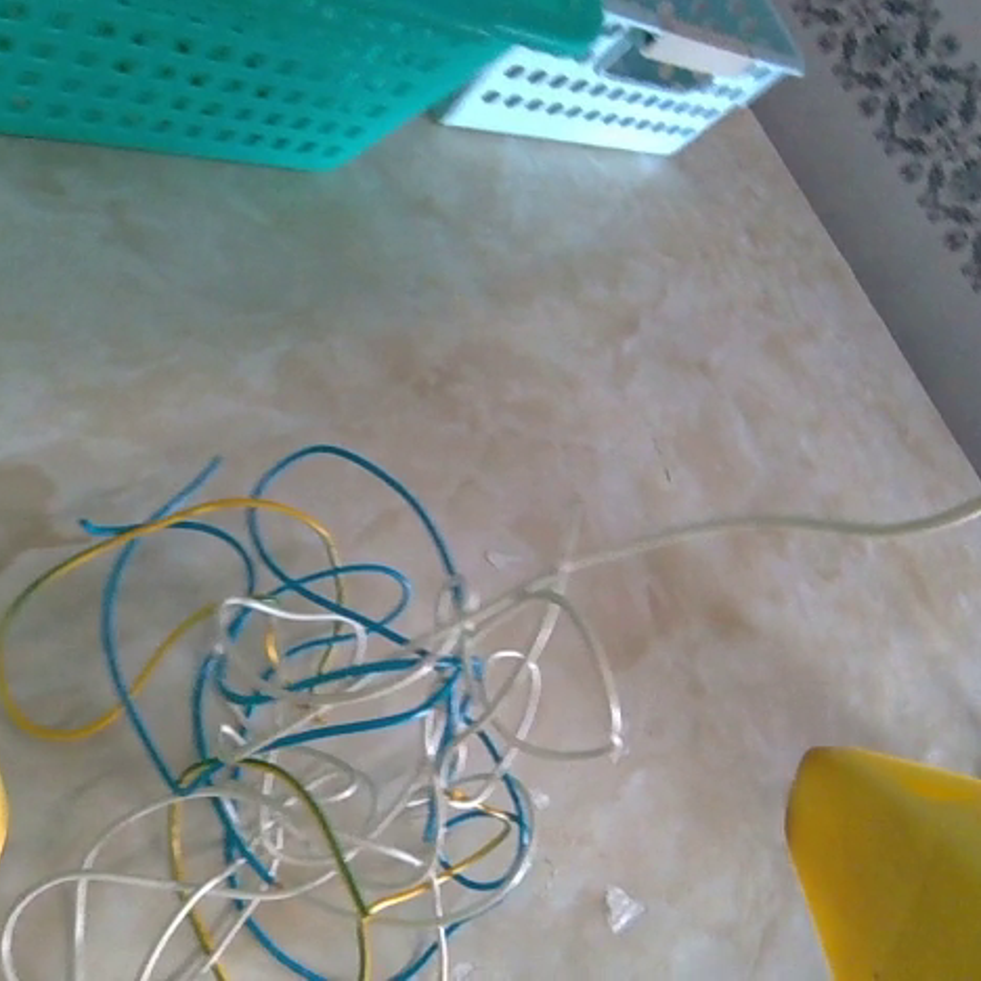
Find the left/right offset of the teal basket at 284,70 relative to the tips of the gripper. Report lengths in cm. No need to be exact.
Left: 3 cm.
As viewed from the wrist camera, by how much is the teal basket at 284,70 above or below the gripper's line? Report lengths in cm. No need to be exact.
Up: 8 cm.
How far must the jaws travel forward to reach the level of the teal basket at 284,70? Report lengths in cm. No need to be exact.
19 cm.
